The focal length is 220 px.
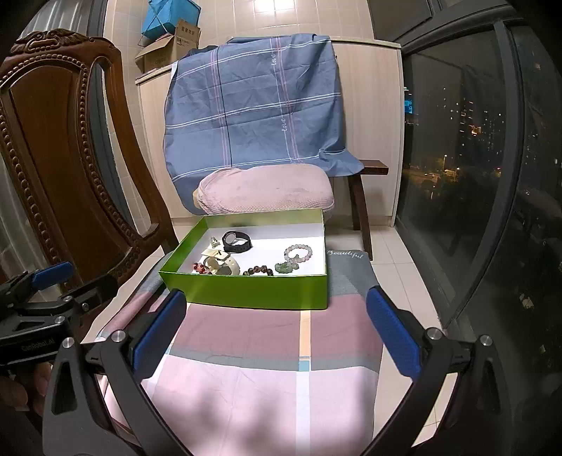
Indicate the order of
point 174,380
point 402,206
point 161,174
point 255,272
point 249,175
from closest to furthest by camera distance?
point 174,380
point 255,272
point 249,175
point 402,206
point 161,174

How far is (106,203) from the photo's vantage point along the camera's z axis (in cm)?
29.3

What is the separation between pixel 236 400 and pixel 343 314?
0.193 metres

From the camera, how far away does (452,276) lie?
0.625 meters

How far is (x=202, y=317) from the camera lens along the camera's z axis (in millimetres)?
317

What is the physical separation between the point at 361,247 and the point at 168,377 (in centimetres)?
108.5

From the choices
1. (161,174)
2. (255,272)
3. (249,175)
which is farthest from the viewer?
(161,174)

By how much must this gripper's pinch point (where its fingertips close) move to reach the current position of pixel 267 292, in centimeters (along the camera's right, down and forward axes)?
(-1.6, 5.4, 16.8)

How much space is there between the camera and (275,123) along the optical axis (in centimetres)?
98.8

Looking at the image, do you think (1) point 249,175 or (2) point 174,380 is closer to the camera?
(2) point 174,380

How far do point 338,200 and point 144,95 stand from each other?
1405 mm

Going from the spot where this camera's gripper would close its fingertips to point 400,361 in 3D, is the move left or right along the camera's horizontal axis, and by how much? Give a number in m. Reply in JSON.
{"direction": "right", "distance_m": 0.049}

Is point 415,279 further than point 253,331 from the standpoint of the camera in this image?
Yes

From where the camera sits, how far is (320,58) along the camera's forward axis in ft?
2.615

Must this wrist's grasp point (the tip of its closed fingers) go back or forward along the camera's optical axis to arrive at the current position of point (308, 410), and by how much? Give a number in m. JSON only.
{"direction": "forward", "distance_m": 0.047}

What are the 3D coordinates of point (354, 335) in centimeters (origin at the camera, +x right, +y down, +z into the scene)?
(10.4, 14.6, 25.6)

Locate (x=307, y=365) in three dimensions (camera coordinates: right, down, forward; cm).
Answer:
(3.8, 17.3, 23.1)

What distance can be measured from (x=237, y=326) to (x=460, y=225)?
0.814 meters

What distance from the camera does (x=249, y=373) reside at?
9.03 inches

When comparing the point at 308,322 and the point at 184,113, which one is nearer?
the point at 308,322

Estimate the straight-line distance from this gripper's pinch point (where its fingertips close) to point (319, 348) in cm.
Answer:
18.1

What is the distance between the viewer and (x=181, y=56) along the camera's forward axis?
92.8cm

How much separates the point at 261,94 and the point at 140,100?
32.49 inches

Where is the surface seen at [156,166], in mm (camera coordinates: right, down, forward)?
(-818, -411, 1247)

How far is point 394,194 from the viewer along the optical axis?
3.720 ft

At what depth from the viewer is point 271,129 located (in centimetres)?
100.0

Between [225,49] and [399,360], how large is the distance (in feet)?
4.172
